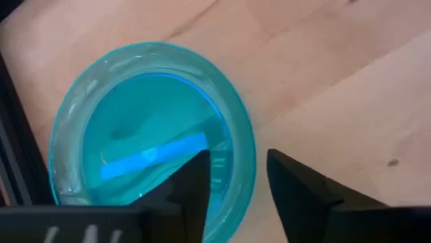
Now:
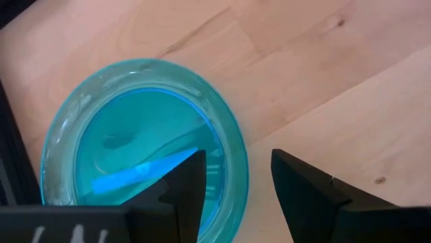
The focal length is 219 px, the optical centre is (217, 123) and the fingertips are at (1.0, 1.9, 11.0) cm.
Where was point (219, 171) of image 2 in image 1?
[225, 162]
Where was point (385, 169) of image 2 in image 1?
[397, 152]
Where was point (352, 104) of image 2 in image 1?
[362, 86]
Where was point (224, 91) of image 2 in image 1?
[232, 73]
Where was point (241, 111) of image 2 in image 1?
[249, 93]
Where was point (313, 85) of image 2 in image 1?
[322, 66]
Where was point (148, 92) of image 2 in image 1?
[155, 77]
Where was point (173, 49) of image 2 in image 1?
[179, 31]
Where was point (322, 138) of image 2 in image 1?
[332, 121]
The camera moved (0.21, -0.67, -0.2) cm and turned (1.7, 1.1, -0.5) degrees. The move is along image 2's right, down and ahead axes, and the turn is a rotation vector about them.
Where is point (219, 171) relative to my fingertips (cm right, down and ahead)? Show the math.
Match in image 1: (225, 162)
Lens distortion: small
With the camera's turn undone = (225, 162) rotated by (-1.7, -1.1, 0.5) degrees = (220, 169)
Shift in y = 169 − 171 = -2 px, too small to triangulate
Depth ≈ 15.3 cm
Right of the camera = (x − centre x) × depth / focal length = (219 − 217) × 15.3 / 219 = 0.1 cm
Down from the camera = (y − centre y) × depth / focal length = (171 − 123) × 15.3 / 219 = 3.4 cm
From the fingertips = (right, down, depth) − fingertips = (0.1, 3.4, 15.3) − (1.0, 1.9, 11.0) = (-0.9, 1.5, 4.3) cm
If I closed now, would that point be between the fingertips? no
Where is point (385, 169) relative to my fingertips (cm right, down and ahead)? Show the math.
Match in image 1: (397, 152)
Lens distortion: small
With the camera's turn undone = (397, 152) rotated by (-1.7, -1.1, 0.5) degrees = (391, 160)
Shift in y = 160 − 169 = -9 px, too small to triangulate
Depth ≈ 13.3 cm
Right of the camera ≈ 10.4 cm
Down from the camera ≈ 2.8 cm
From the fingertips = (right, down, depth) − fingertips = (10.4, 2.8, 13.3) − (1.0, 1.9, 11.0) = (9.4, 0.9, 2.3) cm
If I closed now, would that point be between the fingertips? no
